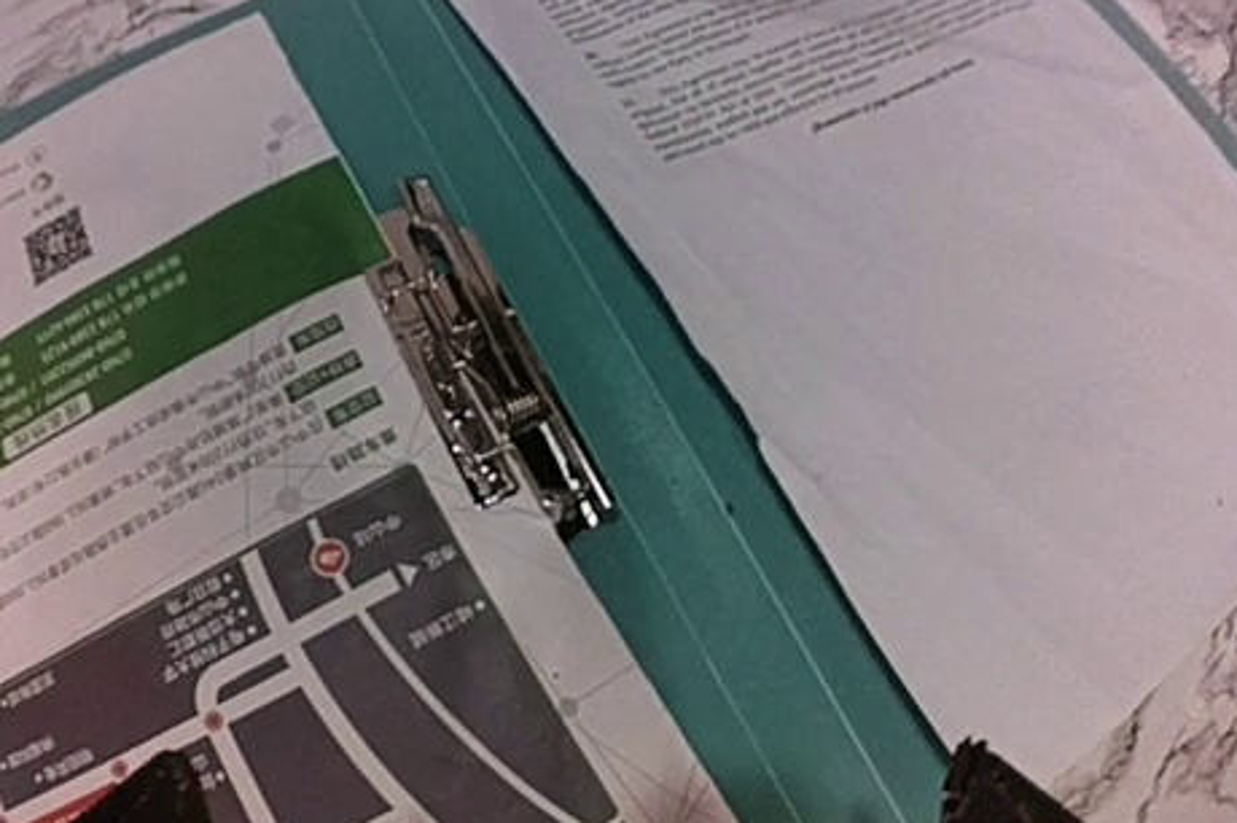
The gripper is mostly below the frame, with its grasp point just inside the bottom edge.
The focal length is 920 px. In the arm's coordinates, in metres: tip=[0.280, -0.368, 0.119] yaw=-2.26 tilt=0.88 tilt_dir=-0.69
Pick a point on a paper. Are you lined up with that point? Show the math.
Paper: pixel (1050, 385)
Going straight down, the gripper lands at: (571, 788)
Offset right in the image ≈ 0.126 m
Offset up in the image ≈ 0.094 m
Image right, in the arm's axes = (cos(yaw), sin(yaw)) = (cos(-2.26), sin(-2.26)) = (-0.636, -0.772)
Image up, in the arm's axes = (-sin(yaw), cos(yaw)) = (0.772, -0.636)
Move = offset right * image right + offset up * image up = 0.126 * (-0.636, -0.772) + 0.094 * (0.772, -0.636) = (-0.008, -0.157) m
New position = tip + move = (0.280, -0.368) + (-0.008, -0.157) = (0.272, -0.525) m
Distance to move = sqrt((-0.008)^2 + (-0.157)^2) = 0.157 m
Lined up (within 0.02 m)? 0.157 >= 0.02, so no
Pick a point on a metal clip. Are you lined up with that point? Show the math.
Metal clip: pixel (512, 439)
Going straight down, the gripper lands at: (571, 788)
Offset right in the image ≈ -0.014 m
Offset up in the image ≈ 0.079 m
Image right, in the arm's axes = (cos(yaw), sin(yaw)) = (cos(-2.26), sin(-2.26)) = (-0.636, -0.772)
Image up, in the arm's axes = (-sin(yaw), cos(yaw)) = (0.772, -0.636)
Move = offset right * image right + offset up * image up = -0.014 * (-0.636, -0.772) + 0.079 * (0.772, -0.636) = (0.070, -0.039) m
New position = tip + move = (0.280, -0.368) + (0.070, -0.039) = (0.350, -0.407) m
Distance to move = sqrt(0.070^2 + (-0.039)^2) = 0.080 m
Lined up (within 0.02 m)? 0.080 >= 0.02, so no
